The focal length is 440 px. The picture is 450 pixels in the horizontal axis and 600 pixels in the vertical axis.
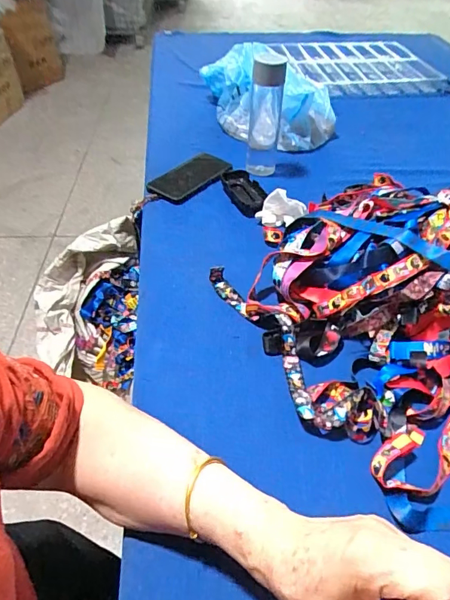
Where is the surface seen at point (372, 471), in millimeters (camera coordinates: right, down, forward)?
(143, 166, 426)

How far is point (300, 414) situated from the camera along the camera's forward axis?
463mm

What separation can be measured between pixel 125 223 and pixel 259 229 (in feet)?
1.883

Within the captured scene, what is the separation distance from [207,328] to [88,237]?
71.7 cm

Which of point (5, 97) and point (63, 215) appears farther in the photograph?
point (5, 97)

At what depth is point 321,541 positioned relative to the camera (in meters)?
0.297

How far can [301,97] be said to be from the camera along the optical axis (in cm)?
85.4

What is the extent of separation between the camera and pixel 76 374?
125.1cm

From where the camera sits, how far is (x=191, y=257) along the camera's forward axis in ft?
2.215

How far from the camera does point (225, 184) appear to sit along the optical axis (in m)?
0.796

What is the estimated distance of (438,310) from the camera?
1.716 ft

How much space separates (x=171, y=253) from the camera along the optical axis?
27.25 inches

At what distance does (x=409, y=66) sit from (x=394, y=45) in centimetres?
21.0

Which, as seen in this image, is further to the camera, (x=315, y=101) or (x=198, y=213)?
(x=315, y=101)

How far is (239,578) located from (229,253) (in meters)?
0.432

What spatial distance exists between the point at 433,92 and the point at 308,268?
944mm

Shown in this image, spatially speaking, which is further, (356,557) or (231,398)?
(231,398)

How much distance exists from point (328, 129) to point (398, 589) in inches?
34.24

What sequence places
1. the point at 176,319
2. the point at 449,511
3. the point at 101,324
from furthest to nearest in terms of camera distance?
the point at 101,324
the point at 176,319
the point at 449,511

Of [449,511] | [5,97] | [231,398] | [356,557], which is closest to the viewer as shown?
[356,557]

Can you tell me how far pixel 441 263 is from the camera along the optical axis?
1.681ft

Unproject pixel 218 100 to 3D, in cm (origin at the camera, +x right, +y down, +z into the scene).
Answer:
(-1.6, -48.0, 105.7)

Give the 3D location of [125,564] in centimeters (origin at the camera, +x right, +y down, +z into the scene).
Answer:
(-8.4, 22.4, 37.2)
